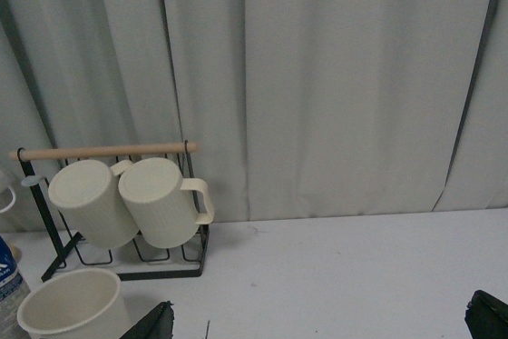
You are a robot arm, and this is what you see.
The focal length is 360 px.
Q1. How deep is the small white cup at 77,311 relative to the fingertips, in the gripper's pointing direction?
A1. Roughly 22 cm.

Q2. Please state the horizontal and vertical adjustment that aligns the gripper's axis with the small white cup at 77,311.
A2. Move 23 cm left and 21 cm down.

